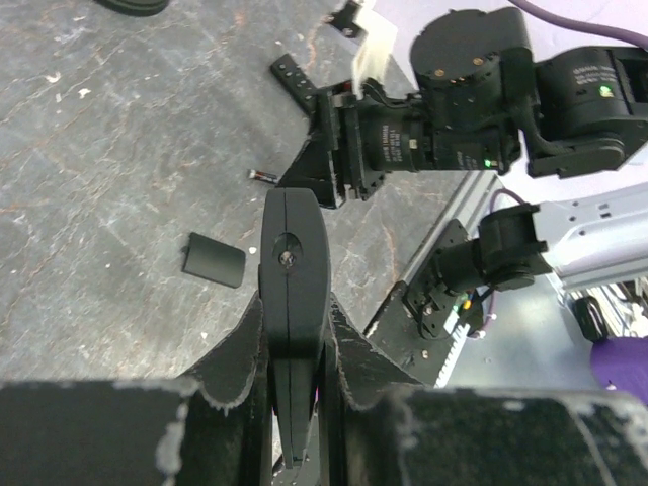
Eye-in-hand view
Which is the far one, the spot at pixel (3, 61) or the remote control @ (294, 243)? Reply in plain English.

The spot at pixel (3, 61) is the farther one.

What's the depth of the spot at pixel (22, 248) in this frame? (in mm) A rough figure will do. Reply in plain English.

301 millimetres, roughly.

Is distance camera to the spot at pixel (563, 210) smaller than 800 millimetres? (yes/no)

Yes

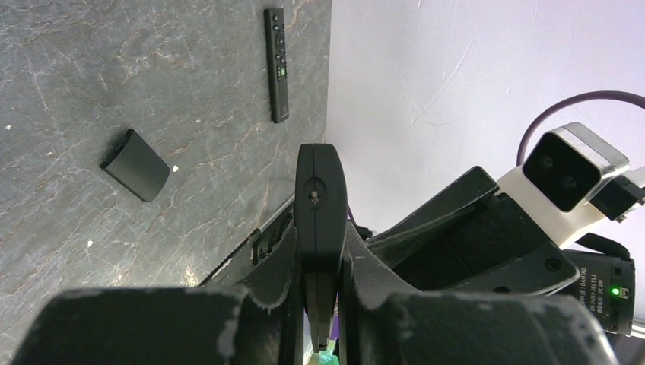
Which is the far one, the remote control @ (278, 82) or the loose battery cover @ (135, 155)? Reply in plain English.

The remote control is the farther one.

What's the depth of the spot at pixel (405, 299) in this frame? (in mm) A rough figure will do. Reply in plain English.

37 millimetres, roughly.

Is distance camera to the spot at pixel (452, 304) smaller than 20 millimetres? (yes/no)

No

